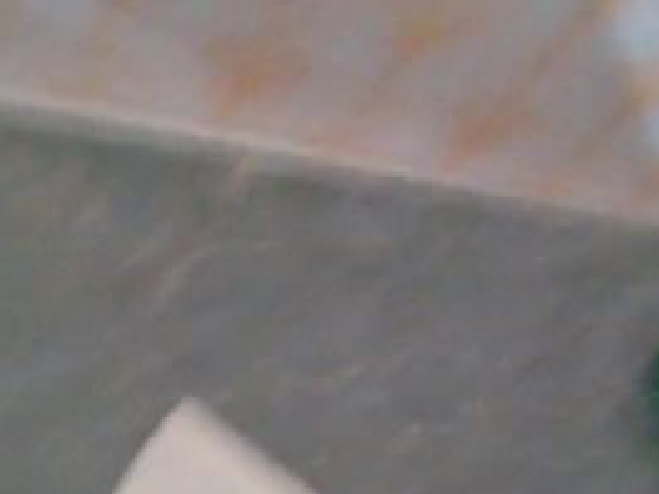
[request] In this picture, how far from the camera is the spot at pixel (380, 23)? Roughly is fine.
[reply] That's 19 in.
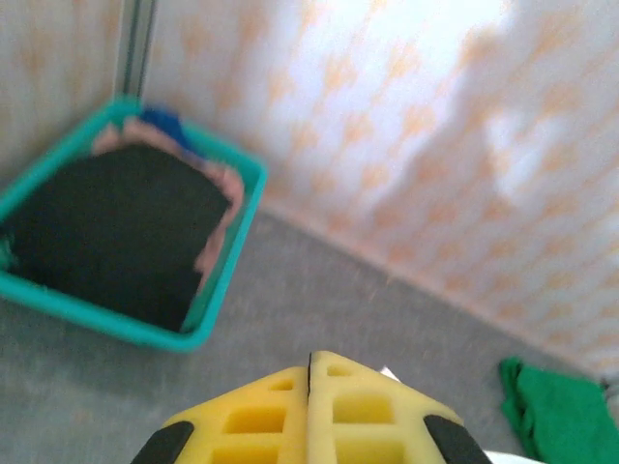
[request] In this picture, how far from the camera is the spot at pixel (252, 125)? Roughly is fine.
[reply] That's 25 in.
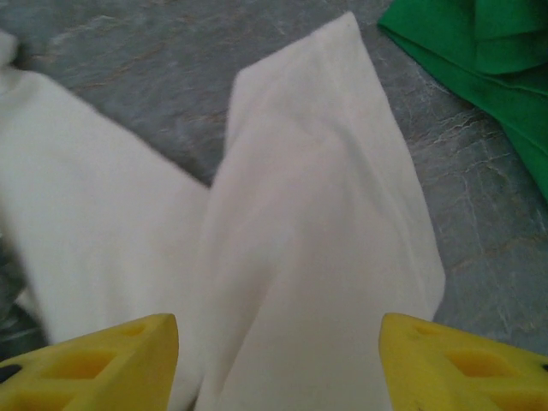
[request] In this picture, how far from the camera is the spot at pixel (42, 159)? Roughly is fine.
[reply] That's 7 in.
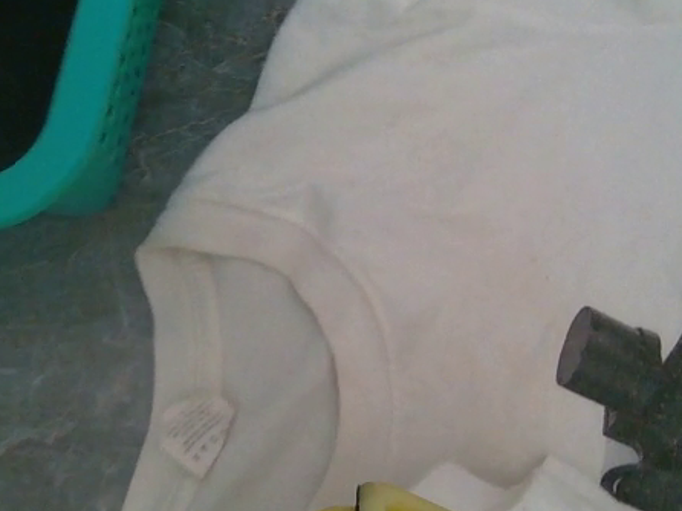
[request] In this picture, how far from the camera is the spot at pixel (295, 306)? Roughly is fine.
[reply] That's 10 in.
